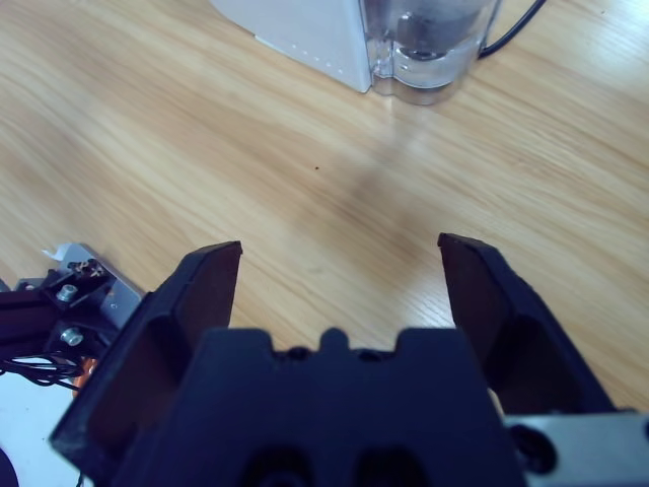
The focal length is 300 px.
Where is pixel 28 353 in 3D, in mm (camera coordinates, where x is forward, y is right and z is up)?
(254, -265, -84)

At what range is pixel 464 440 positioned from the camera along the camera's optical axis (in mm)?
42

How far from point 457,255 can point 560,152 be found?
197 millimetres

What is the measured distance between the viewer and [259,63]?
0.934ft

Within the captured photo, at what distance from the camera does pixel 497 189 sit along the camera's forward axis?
0.239 metres

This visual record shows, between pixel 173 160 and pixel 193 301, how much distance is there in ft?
0.890

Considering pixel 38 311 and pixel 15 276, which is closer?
pixel 38 311

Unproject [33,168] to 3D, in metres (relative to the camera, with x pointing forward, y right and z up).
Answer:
(0.340, -0.347, 0.103)

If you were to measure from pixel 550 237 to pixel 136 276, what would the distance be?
0.375 meters

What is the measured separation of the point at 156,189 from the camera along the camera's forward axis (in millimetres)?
303

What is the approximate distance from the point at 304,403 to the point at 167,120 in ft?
1.128

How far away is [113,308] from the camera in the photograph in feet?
0.983

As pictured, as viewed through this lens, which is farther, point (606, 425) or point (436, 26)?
point (436, 26)

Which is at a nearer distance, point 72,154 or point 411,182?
point 411,182

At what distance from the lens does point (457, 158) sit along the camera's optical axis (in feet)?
0.805

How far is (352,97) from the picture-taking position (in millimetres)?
265

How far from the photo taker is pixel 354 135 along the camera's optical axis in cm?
26.4
